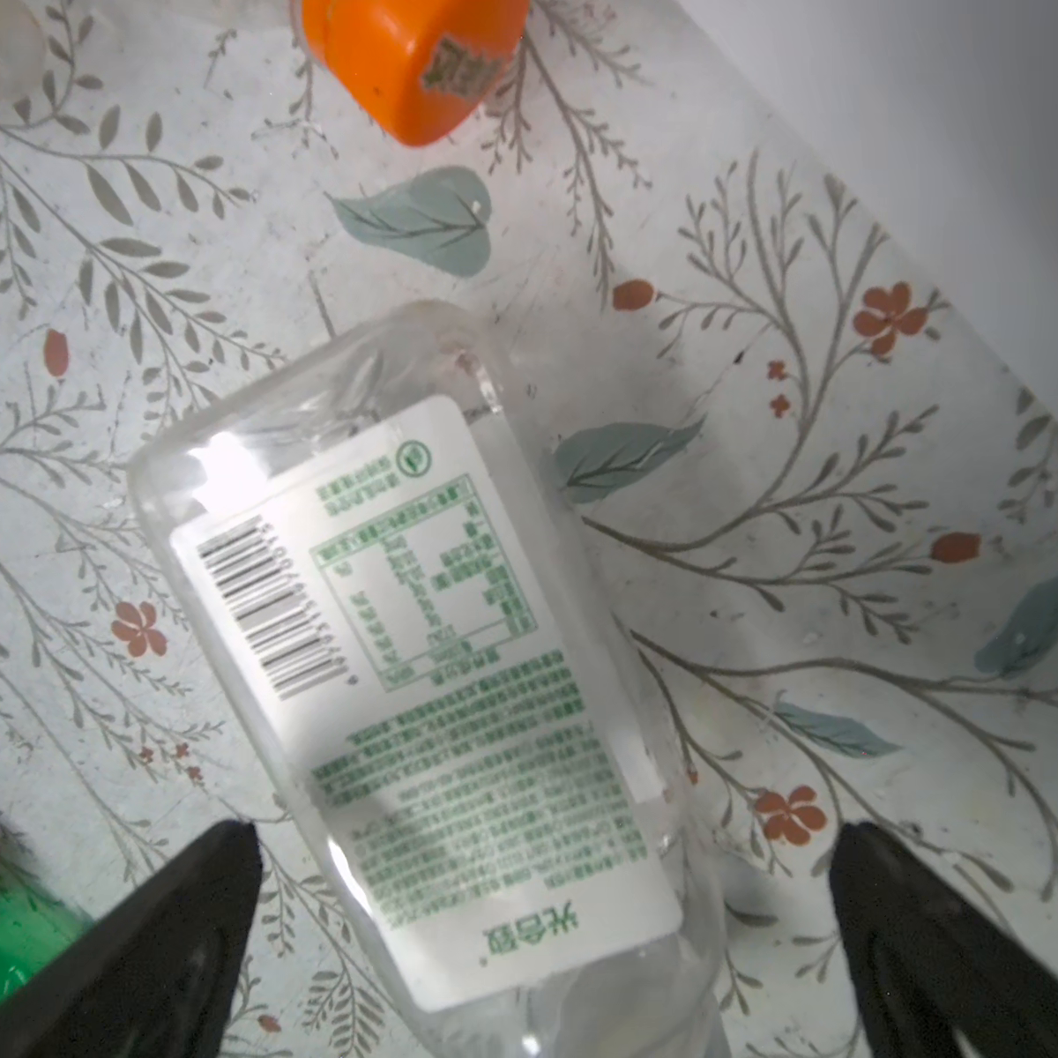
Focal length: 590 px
Input: If the left and right halves of the photo were swapped, would the white plastic bottle at (x=362, y=534) end up in the right half?
Output: Yes.
Input: If a horizontal line sweeps up the photo from its bottom edge, which would it touch first, the white label at (x=457, y=736) or the white plastic bottle at (x=362, y=534)?
Output: The white label.
Input: If the robot shifts sideways to the camera's left, does it go toward or away from the white plastic bottle at (x=362, y=534)?
Output: Toward.
